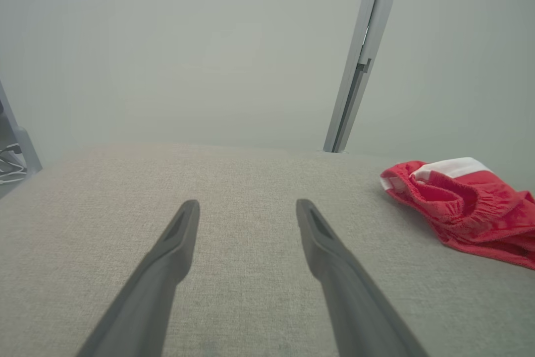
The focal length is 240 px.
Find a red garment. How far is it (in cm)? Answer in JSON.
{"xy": [488, 219], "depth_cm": 21.4}
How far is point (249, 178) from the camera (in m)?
0.33
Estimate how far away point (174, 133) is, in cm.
75.4
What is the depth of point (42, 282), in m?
0.18
